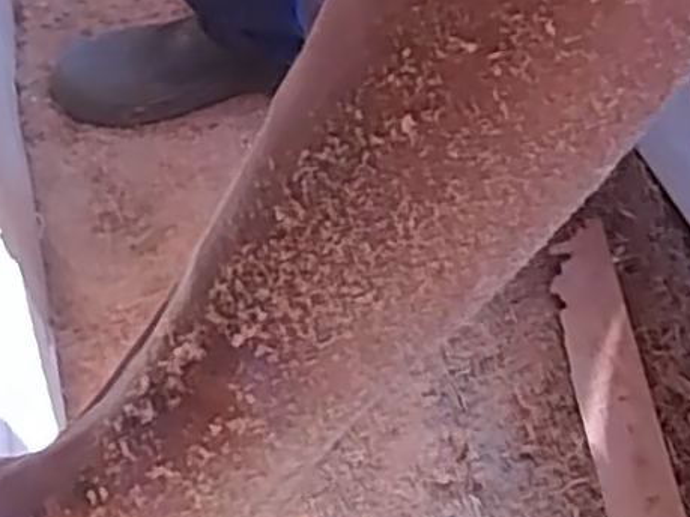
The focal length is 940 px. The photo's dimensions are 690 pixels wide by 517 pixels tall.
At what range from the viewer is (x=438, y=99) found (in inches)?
6.46

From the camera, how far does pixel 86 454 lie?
19.3 cm

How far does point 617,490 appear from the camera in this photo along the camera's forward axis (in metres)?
0.706

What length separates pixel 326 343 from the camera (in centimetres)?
18.0

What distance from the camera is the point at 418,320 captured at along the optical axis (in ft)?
0.604

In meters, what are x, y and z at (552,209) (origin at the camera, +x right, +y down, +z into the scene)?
(0.039, -0.009, 0.176)

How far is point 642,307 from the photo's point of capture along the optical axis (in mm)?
770

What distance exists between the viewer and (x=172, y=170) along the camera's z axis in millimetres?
858

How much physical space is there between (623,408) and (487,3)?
2.053ft

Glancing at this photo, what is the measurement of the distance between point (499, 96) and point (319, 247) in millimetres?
43

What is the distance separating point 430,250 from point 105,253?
0.659 metres

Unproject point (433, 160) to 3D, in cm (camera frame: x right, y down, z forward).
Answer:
(1.6, -1.8, 16.7)

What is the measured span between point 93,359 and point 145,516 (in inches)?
23.03

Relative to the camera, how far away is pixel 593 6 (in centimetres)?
15.2

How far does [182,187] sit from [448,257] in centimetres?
69.5

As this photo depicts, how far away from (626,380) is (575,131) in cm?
61.5

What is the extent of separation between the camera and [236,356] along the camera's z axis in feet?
0.591

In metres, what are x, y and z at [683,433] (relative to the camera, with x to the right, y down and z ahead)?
(0.263, 0.135, 0.718)
